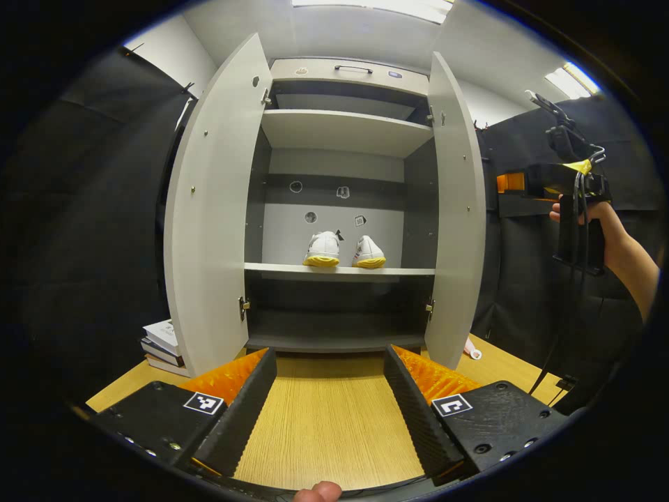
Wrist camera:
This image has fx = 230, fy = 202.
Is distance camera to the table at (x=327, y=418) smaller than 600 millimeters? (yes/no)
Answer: Yes
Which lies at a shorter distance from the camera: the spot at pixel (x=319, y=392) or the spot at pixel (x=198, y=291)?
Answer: The spot at pixel (x=198, y=291)
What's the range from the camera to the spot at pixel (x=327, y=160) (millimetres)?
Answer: 710 millimeters
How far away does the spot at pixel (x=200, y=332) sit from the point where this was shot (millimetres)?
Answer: 269 millimeters
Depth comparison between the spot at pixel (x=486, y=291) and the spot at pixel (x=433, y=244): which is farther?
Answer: The spot at pixel (x=486, y=291)
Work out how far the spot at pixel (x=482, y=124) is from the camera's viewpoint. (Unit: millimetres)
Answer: 1030 millimeters
